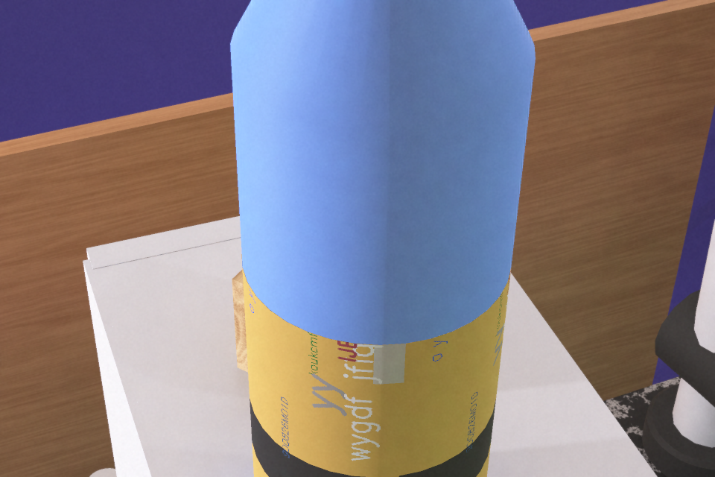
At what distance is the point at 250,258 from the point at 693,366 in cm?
71.6

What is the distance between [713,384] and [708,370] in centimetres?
1.1

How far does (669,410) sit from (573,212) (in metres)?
0.266

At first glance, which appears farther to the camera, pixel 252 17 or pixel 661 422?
pixel 661 422

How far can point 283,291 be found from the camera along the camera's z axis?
1.252ft

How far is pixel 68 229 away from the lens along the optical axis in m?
1.059

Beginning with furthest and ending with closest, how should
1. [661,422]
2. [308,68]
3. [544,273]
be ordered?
[544,273], [661,422], [308,68]

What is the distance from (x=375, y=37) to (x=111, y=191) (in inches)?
29.74

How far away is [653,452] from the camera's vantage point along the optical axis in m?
1.097

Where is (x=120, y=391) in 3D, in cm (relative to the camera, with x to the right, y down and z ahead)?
(-11.3, 7.3, 60.1)

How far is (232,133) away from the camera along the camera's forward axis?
106.9 centimetres

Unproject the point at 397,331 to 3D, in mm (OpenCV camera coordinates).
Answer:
(12, 28, 378)

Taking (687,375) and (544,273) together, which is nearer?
(687,375)

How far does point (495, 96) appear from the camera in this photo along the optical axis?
342 millimetres

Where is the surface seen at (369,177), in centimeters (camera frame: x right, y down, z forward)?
(0.3, -1.6, 34.2)

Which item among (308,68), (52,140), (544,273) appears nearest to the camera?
(308,68)

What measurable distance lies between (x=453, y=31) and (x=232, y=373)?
0.965ft

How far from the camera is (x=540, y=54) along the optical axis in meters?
1.157

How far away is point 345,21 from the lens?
329 millimetres

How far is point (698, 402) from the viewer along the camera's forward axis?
1056 millimetres

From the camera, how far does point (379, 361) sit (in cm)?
38.5

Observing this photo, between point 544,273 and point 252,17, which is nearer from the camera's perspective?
point 252,17

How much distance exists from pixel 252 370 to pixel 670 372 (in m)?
1.767
